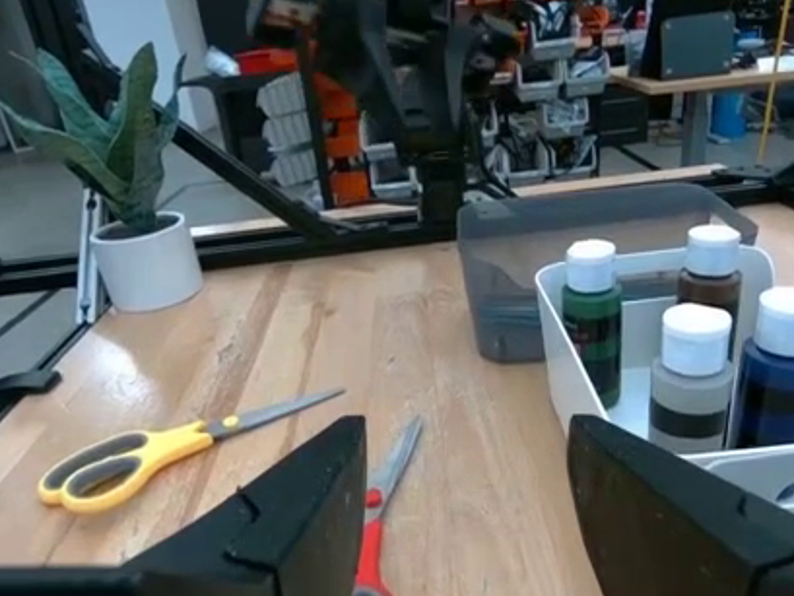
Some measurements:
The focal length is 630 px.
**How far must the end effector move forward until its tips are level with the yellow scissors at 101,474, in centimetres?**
22.3 cm

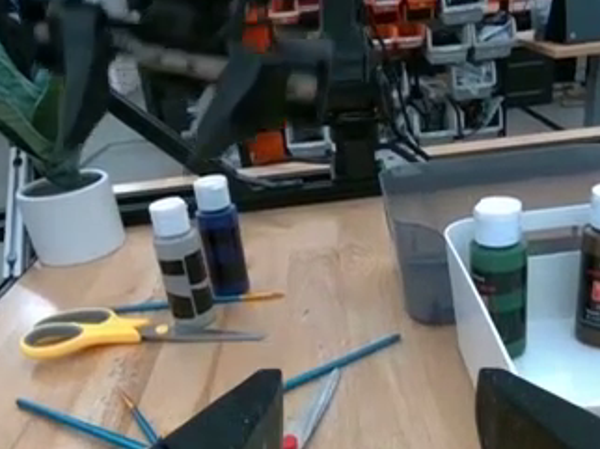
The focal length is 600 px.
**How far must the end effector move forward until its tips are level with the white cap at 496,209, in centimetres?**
24.7 cm

